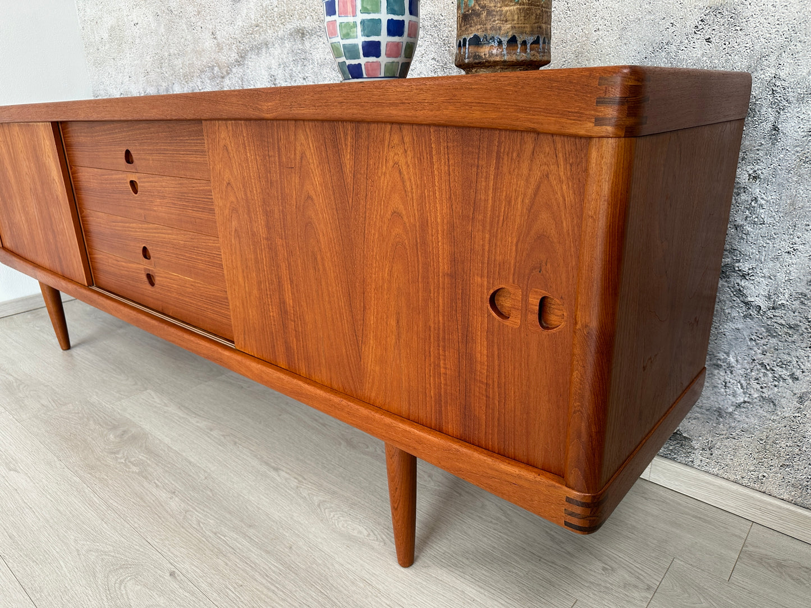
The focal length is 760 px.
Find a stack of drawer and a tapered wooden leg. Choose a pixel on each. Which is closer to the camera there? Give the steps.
Stack of drawer: pixel (151, 217), depth ≈ 160.9 cm
Tapered wooden leg: pixel (402, 500), depth ≈ 135.1 cm
Depths: 135.1 < 160.9
Closer: tapered wooden leg
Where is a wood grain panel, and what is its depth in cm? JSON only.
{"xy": [407, 267], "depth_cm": 113.8}
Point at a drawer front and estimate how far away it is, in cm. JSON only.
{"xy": [138, 147], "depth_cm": 155.7}
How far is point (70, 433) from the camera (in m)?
1.860
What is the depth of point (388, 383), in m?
1.233
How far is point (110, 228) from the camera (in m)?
1.764
